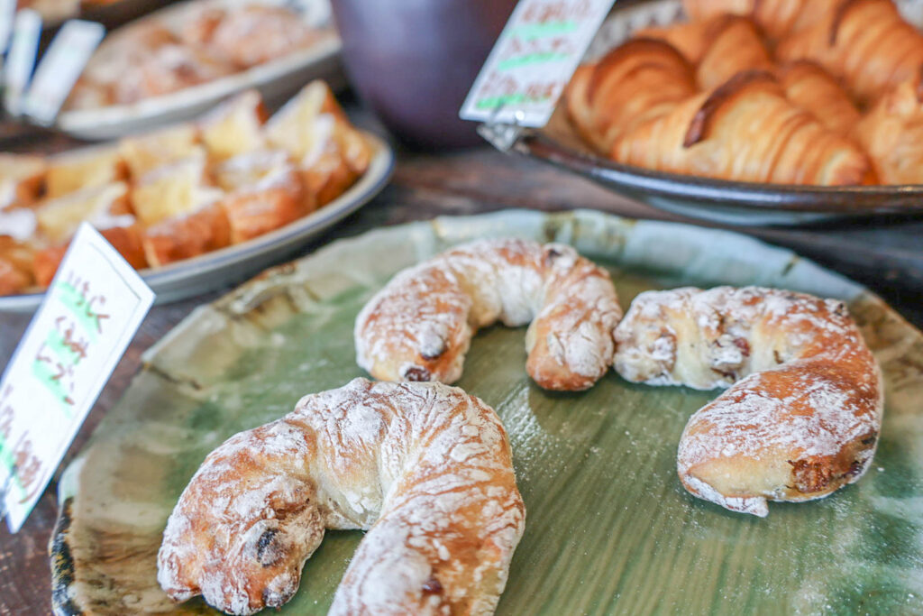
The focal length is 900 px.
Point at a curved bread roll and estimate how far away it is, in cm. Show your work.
Pixel: (485, 298)
Edge pixels: (355, 322), (617, 306)
Size in pixels = √((617 - 355)² + (322 - 306)²) = 262 px
Physical size ≈ 10.8 cm
Distance from the camera = focal length × physical size / size in pixels = 900 × 10.8 / 262 = 37.1 cm
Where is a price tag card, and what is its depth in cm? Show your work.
Pixel: (61, 68)
Edge pixels: (32, 117), (89, 22)
Size in pixels = √((89 - 32)² + (117 - 22)²) = 111 px
Physical size ≈ 9.3 cm
Distance from the camera = focal length × physical size / size in pixels = 900 × 9.3 / 111 = 75.4 cm
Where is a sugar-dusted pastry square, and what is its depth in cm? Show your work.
Pixel: (175, 190)
Edge pixels: (132, 207), (208, 175)
Size in pixels = √((208 - 132)² + (207 - 175)²) = 82 px
Physical size ≈ 4.9 cm
Distance from the camera = focal length × physical size / size in pixels = 900 × 4.9 / 82 = 53.8 cm
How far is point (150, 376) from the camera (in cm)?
38.2
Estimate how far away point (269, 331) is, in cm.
41.2
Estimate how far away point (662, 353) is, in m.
0.341
